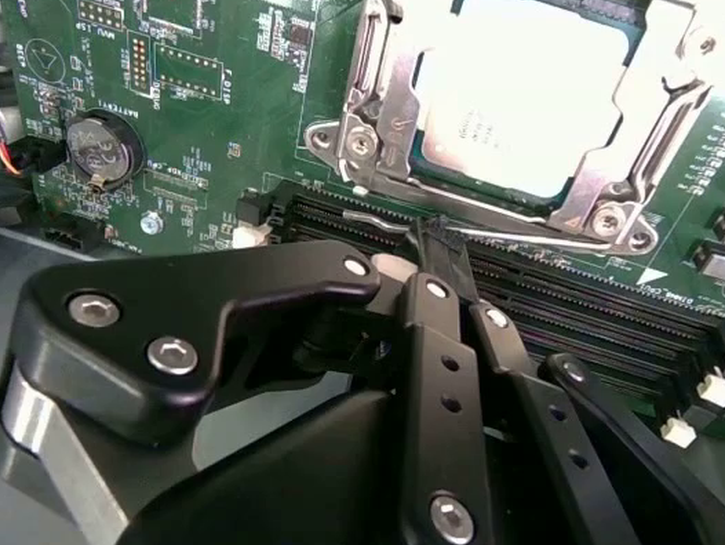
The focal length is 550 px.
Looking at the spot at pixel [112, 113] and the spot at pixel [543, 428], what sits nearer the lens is the spot at pixel [543, 428].
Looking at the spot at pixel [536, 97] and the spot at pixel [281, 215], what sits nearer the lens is the spot at pixel [536, 97].
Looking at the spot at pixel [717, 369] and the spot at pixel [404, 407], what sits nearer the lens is the spot at pixel [404, 407].
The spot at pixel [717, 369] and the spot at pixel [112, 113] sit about 193 mm from each other.
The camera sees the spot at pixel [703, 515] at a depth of 81 mm.
